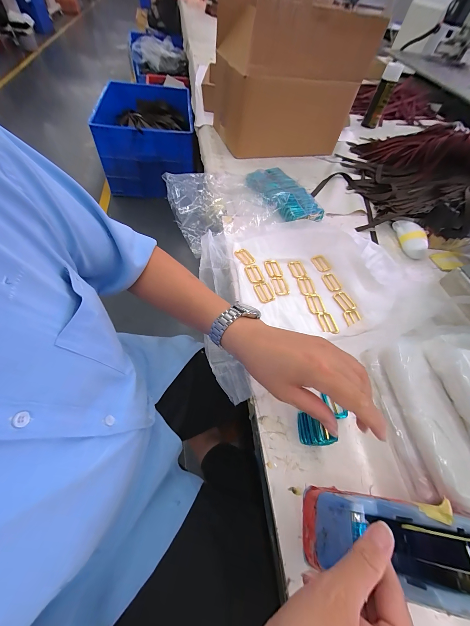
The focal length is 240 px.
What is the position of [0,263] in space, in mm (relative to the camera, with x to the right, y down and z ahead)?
(-161, -34, 167)

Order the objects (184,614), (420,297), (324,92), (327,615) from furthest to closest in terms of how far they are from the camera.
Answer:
(324,92) → (420,297) → (184,614) → (327,615)

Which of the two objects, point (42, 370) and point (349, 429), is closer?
point (42, 370)

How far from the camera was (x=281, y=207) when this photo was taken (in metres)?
0.584

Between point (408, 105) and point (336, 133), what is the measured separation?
29.31 inches

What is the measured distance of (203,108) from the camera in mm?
966

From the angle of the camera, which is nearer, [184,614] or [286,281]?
[184,614]

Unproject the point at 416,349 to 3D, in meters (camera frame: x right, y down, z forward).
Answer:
(0.265, 0.054, 0.355)

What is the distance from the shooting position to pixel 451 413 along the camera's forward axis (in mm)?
318

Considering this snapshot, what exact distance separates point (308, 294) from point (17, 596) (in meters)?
0.485

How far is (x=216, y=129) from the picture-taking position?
0.913 metres

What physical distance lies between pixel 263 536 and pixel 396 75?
1.501 meters

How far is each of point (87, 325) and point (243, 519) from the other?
1.244 feet

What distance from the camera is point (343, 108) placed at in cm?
67.6

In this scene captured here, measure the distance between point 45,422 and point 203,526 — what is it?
1.031ft

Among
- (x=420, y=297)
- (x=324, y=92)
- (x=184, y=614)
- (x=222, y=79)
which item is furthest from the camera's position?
(x=222, y=79)

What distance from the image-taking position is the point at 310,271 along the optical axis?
531 millimetres

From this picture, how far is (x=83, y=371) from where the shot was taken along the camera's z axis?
0.732 ft

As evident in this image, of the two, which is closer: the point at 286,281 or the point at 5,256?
the point at 5,256

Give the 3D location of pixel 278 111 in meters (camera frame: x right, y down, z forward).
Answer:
(0.135, -0.622, 0.750)

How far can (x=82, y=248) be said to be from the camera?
265mm

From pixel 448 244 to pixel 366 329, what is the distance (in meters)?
0.397

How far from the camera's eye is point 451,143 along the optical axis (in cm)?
71.6
